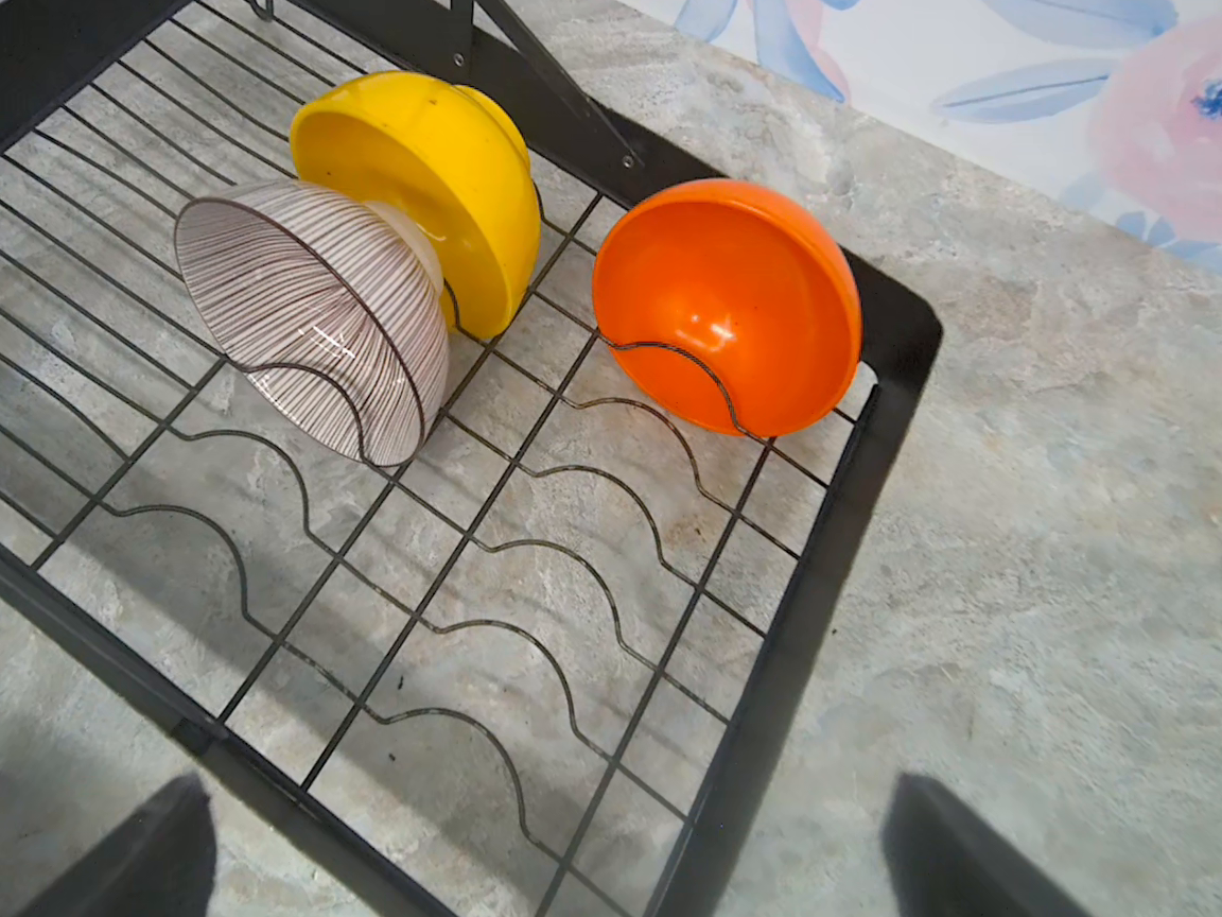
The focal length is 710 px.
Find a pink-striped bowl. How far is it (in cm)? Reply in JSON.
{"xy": [334, 375], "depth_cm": 31.0}
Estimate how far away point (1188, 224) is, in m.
0.414
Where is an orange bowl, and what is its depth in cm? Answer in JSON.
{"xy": [723, 278], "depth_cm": 29.4}
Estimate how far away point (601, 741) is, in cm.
28.5
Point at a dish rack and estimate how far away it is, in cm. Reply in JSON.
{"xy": [483, 654], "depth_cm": 29.2}
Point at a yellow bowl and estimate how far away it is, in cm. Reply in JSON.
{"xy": [412, 140], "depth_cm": 24.5}
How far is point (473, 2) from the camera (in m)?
0.309
